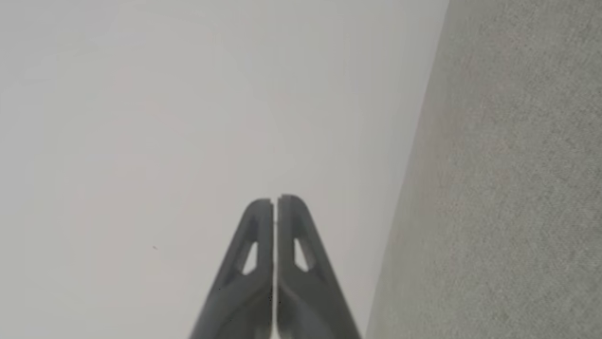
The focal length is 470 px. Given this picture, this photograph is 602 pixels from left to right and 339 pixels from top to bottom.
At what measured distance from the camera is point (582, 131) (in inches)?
7.97

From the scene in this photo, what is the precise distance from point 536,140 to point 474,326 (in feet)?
0.413

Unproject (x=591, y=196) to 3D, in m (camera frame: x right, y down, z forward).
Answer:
(0.116, 0.010, 0.198)

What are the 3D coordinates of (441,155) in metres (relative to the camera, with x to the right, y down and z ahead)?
(0.104, -0.011, 0.359)

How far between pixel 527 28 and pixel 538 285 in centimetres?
12.6

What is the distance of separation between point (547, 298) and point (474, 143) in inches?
4.14

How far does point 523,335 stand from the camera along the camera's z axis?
0.246 m

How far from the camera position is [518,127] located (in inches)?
9.86

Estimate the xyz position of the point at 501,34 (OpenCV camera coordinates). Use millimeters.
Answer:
(113, -77, 269)

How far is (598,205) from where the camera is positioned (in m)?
0.194

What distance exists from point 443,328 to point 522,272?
115mm

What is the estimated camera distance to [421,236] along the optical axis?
0.398 m

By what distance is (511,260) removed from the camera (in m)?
0.256

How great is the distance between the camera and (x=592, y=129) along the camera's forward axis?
0.196m

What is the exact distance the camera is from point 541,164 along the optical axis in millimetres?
230

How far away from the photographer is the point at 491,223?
0.276m
